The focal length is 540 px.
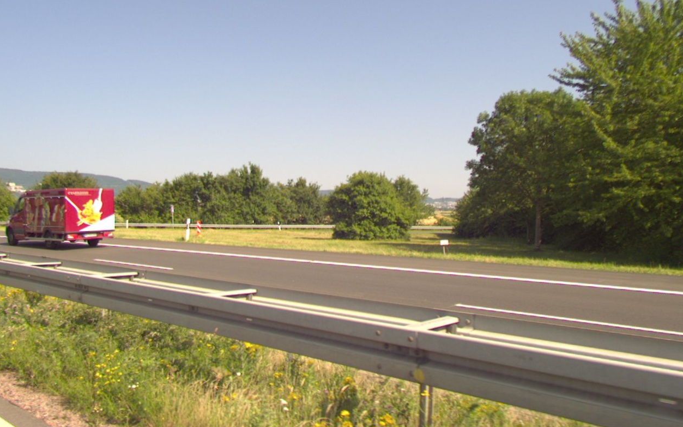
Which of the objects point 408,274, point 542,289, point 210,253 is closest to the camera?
point 542,289

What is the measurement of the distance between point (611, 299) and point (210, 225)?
64.4 m

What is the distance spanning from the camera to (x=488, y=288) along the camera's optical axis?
11.1 meters

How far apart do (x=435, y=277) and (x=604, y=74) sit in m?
13.7

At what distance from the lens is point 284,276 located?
42.3ft

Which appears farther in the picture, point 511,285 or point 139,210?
point 139,210

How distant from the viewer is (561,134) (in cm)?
2925

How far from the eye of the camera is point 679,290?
10.6 m

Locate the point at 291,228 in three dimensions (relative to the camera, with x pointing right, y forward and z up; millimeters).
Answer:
(-6514, 70454, -1812)

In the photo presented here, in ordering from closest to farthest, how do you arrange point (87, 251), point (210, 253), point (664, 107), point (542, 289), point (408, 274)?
point (542, 289) → point (408, 274) → point (210, 253) → point (87, 251) → point (664, 107)

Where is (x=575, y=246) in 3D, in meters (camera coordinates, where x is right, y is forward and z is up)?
(13.66, 33.01, -1.85)

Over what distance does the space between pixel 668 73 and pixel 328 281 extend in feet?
52.3

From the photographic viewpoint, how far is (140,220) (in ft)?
65.6

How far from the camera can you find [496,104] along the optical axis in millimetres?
30575

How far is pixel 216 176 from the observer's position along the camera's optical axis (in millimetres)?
70777

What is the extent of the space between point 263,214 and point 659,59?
2165 inches

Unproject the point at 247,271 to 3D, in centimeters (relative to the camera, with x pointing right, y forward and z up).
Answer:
(-242, 1389, -145)

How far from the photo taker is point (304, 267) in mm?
14809

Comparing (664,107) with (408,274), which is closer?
(408,274)

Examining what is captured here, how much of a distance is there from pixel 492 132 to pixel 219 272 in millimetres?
21327

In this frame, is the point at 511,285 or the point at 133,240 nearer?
the point at 511,285

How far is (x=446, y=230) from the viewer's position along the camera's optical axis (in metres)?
79.9

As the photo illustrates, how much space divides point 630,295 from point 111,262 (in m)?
13.8
